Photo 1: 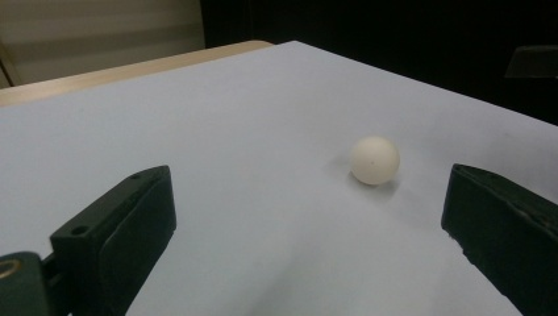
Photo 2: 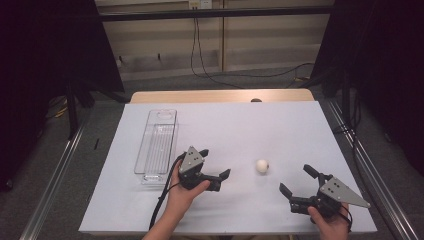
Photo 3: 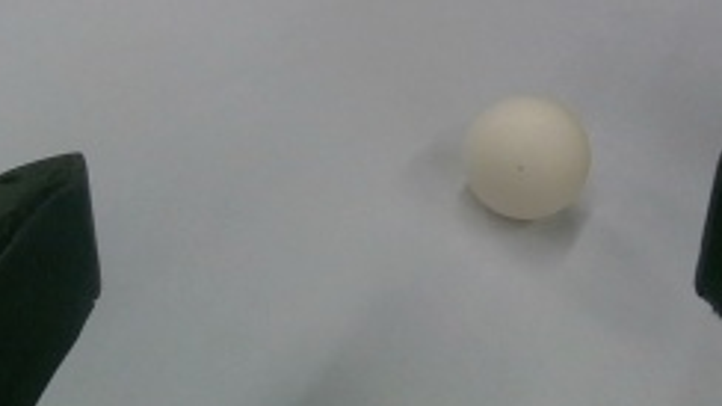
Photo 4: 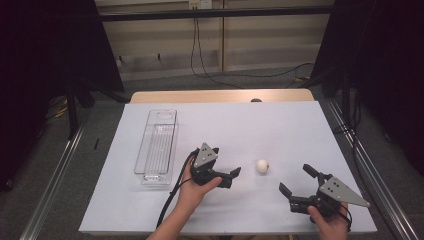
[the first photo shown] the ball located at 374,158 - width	4cm.
